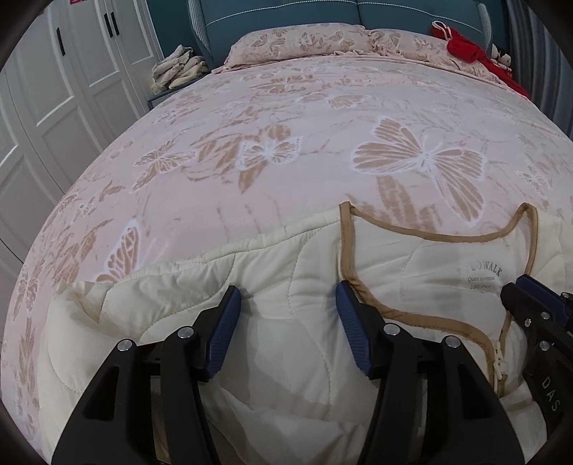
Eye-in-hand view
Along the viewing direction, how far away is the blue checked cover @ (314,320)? no blue checked cover visible
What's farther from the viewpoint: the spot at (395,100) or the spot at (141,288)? the spot at (395,100)
